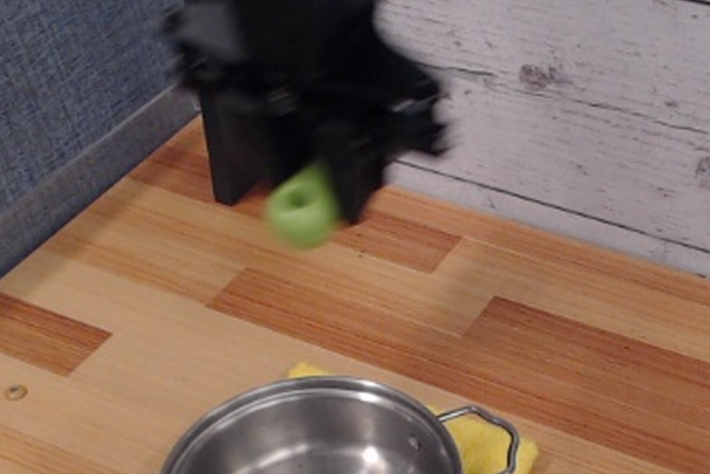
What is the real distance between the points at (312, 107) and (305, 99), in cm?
0.4
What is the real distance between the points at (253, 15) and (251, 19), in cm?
0.2
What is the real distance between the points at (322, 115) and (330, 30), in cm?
3.1
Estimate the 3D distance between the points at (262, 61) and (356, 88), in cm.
3.2
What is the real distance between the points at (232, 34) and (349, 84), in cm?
4.0
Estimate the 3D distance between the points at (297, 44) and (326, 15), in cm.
1.5
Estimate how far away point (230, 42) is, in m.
0.414
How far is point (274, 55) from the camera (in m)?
0.399
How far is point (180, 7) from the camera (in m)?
0.425
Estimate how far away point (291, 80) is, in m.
0.404
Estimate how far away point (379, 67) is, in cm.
40.3
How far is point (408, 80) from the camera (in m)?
0.398
